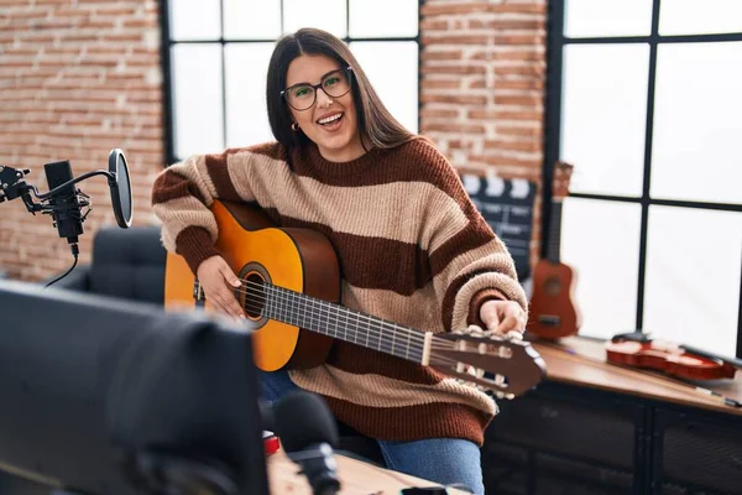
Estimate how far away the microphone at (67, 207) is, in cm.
172.0
